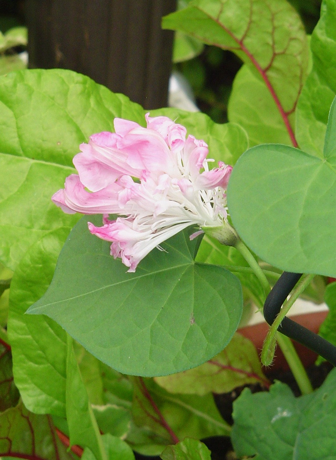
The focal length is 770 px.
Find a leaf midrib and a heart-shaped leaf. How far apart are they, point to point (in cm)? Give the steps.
Leaf midrib: at (115, 285), depth ≈ 32.2 cm
Heart-shaped leaf: at (142, 304), depth ≈ 32.0 cm
Difference across the image ≈ 1.4 cm
Depth difference = 32.2 − 32.0 = 0.2 cm
Distance = √(difference across the image² + depth difference²) = √(1.4² + 0.2²) = 1.4 cm
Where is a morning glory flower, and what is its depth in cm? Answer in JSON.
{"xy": [146, 186], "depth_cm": 30.3}
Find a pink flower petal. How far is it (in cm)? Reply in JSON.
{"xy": [86, 198], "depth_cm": 31.0}
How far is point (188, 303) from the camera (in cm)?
32.0
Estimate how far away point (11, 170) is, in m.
0.411
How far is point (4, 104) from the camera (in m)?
0.411
